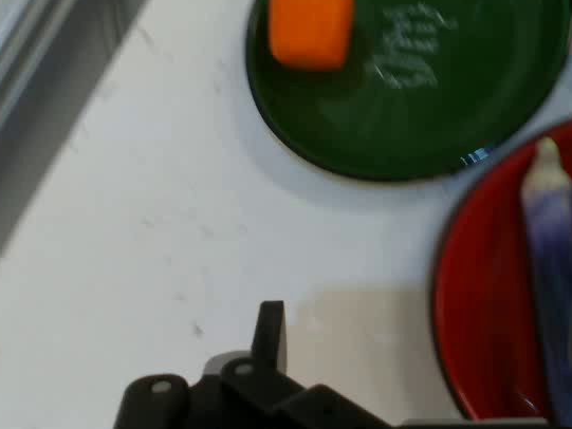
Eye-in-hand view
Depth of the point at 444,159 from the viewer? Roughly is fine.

423 mm

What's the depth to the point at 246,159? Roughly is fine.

484 mm

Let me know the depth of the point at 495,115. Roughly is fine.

422 mm

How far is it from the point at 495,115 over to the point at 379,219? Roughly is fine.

104 mm

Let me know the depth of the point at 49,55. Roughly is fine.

562 mm

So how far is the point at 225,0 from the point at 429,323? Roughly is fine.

300 mm

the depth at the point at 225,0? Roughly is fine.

518 mm

